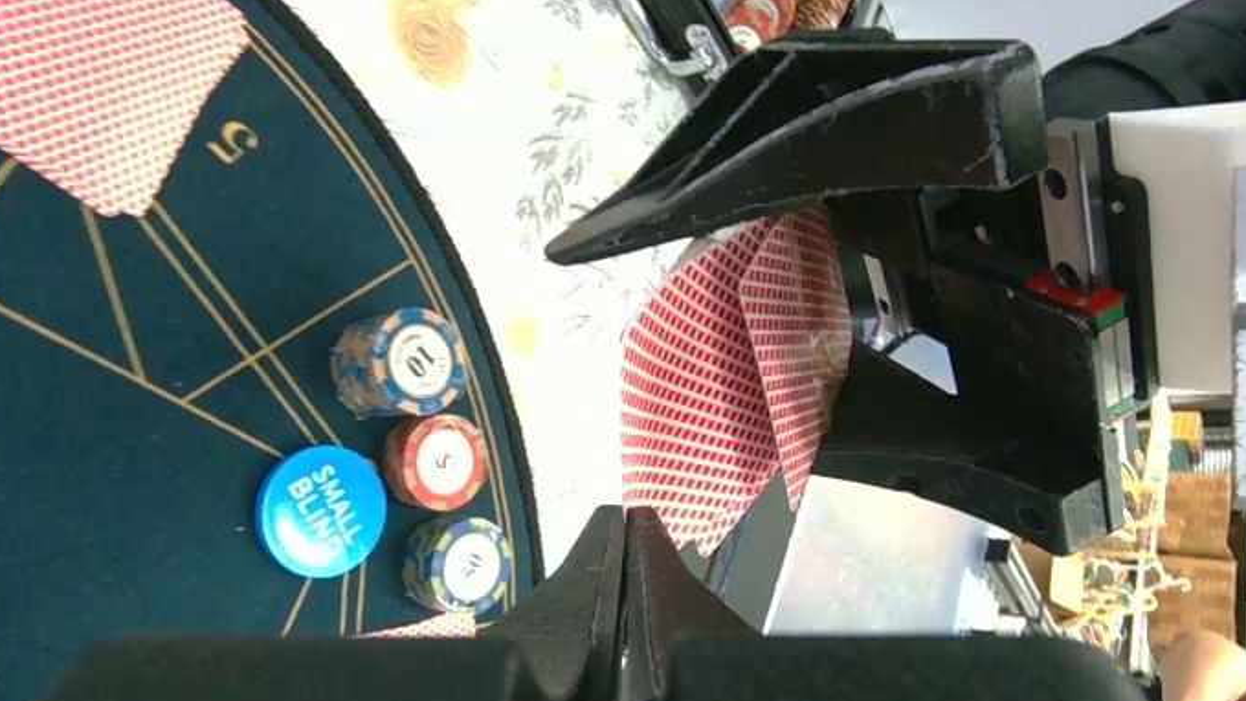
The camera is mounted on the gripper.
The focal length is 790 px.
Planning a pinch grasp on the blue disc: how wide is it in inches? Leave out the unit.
1.9
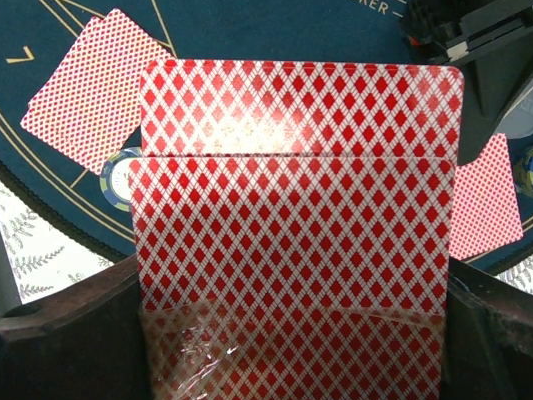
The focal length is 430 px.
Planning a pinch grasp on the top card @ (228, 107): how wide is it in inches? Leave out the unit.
0.7
